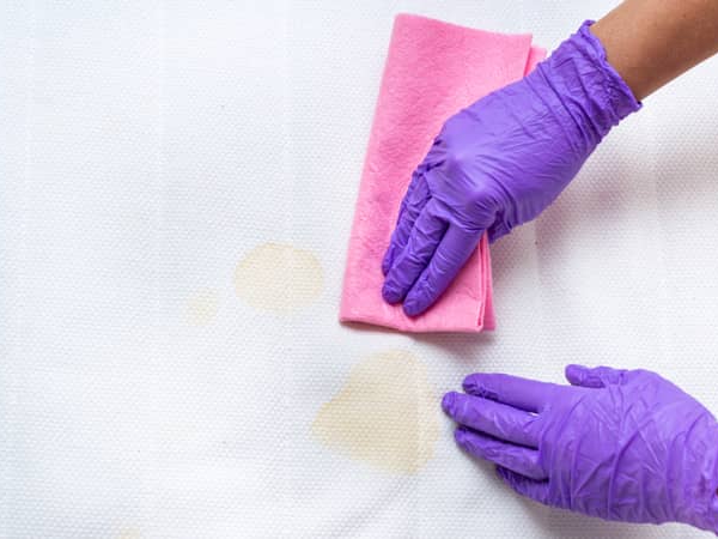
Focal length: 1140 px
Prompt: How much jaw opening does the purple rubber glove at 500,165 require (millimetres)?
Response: 89

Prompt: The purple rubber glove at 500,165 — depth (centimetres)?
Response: 77.9

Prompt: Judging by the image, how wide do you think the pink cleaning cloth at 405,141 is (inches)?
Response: 4.2

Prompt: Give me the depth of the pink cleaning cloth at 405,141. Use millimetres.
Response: 823

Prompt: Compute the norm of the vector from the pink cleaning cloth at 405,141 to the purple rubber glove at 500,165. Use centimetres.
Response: 8.3

